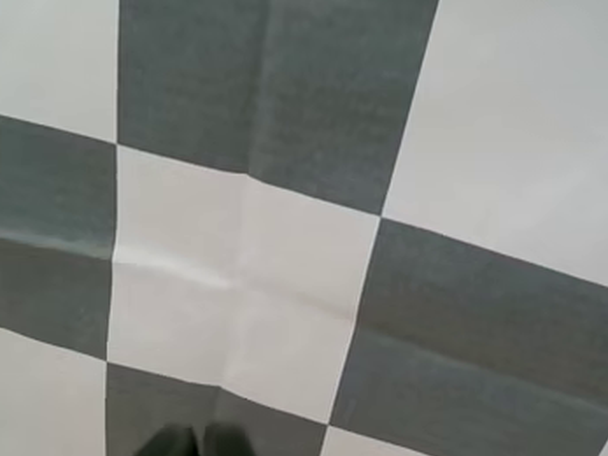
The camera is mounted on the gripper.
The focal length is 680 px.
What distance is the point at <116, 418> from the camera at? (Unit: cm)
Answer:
The depth is 48 cm.
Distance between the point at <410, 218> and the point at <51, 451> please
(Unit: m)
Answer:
Around 0.33 m, point to point.
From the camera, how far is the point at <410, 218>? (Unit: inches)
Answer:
14 in, roughly.
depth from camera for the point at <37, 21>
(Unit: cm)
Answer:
Around 36 cm.
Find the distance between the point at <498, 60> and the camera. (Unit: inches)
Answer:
About 13 in.
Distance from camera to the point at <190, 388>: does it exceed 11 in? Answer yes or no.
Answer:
yes
